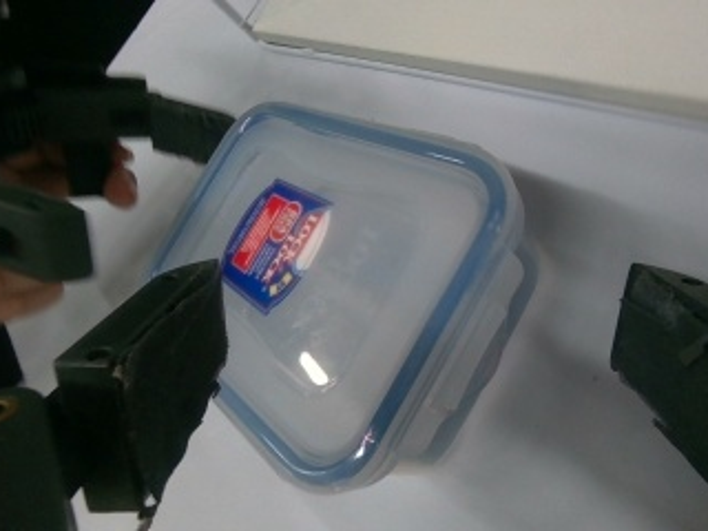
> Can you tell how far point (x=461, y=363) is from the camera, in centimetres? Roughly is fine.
11
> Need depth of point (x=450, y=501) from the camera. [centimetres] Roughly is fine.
14
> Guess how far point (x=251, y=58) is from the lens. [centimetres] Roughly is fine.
31
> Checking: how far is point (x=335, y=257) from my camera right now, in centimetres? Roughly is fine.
13
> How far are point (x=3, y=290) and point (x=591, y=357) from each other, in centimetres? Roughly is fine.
21
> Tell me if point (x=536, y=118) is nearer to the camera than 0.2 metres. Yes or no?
Yes.
